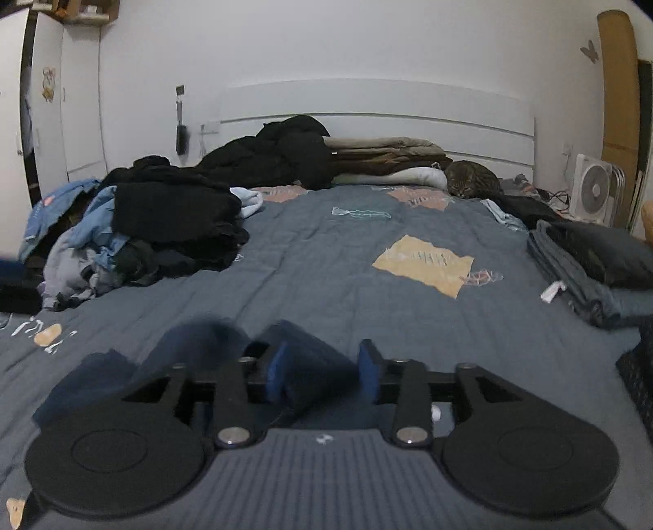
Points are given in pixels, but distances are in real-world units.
Straight-line distance, point x=318, y=25 to point x=264, y=166: 892 millimeters.
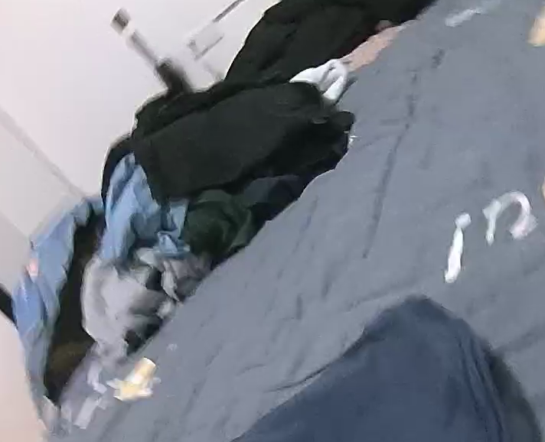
Straight-line distance, point x=474, y=65 to point x=533, y=305: 508 millimeters.
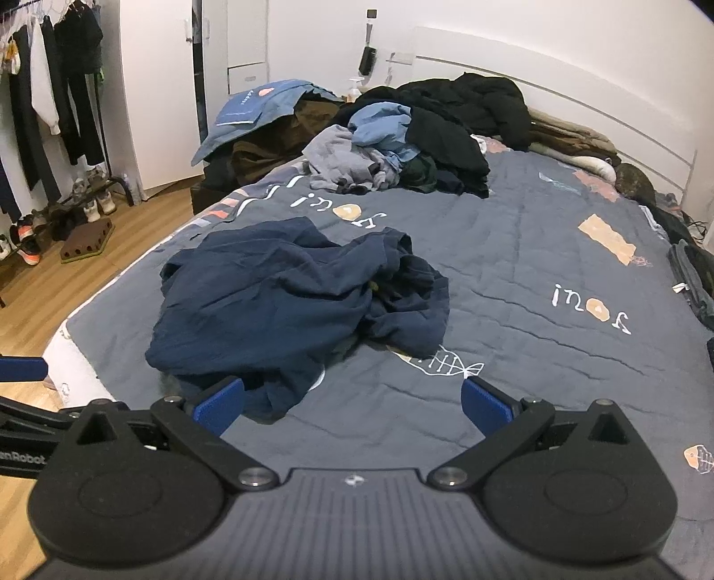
Straight-line distance, point x=552, y=420 to point x=594, y=92: 1941 millimeters.
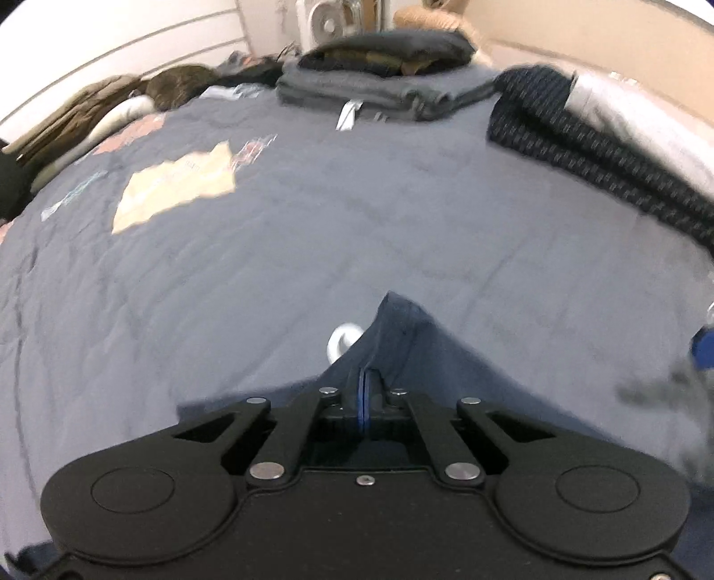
Straight-line distance, point x=195, y=138 to point x=333, y=429: 617 millimeters.
